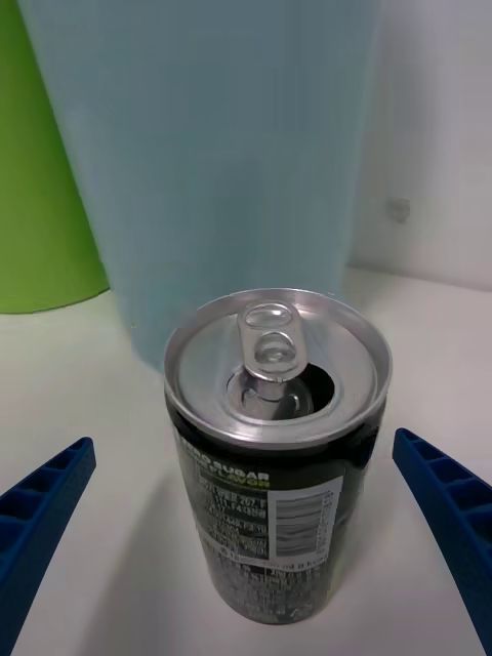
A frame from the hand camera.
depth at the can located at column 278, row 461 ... 7.7 cm
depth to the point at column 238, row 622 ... 13.7 cm
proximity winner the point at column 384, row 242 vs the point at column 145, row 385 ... the point at column 145, row 385
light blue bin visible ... true
